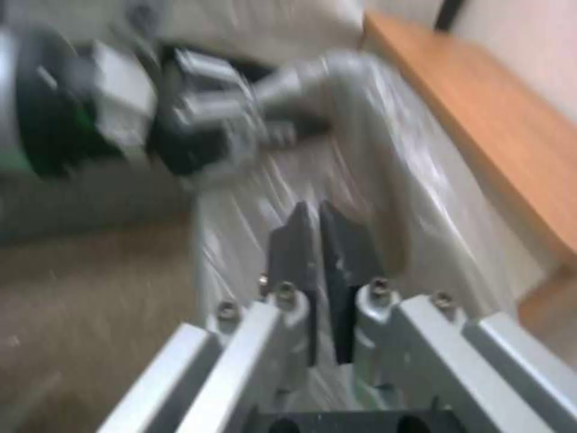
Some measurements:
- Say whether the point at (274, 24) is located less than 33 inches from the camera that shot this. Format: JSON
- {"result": true}
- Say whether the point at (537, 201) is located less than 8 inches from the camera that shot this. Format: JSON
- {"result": false}
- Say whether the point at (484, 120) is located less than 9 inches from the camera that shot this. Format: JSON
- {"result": false}
